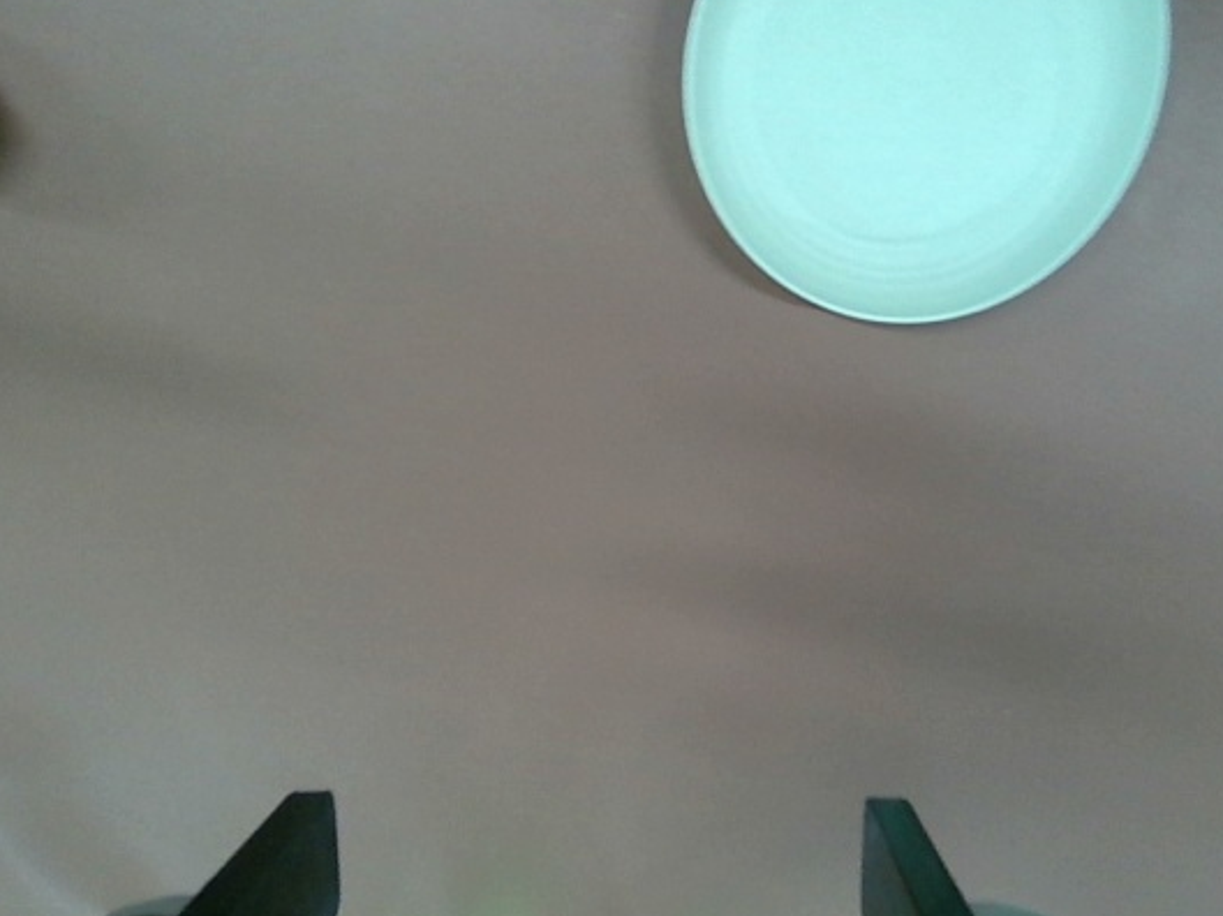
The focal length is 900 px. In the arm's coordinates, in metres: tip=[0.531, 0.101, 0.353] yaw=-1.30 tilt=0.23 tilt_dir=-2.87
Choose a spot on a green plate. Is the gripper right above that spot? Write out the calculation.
Green plate: at (928, 107)
Going straight down, the gripper lands at: (640, 382)
Gap right in the image ~ 0.145 m
Gap up in the image ~ 0.139 m
Image right, in the arm's axes = (cos(yaw), sin(yaw)) = (cos(-1.30), sin(-1.30)) = (0.267, -0.964)
Image up, in the arm's axes = (-sin(yaw), cos(yaw)) = (0.964, 0.267)
Move = gap right * image right + gap up * image up = 0.145 * (0.267, -0.964) + 0.139 * (0.964, 0.267) = (0.173, -0.103) m
Target = tip + move = (0.531, 0.101) + (0.173, -0.103) = (0.704, -0.002) m
Length of the move = sqrt(0.173**2 + (-0.103)**2) = 0.201 m
Lined up (within 0.02 m)? 0.201 >= 0.02, so no
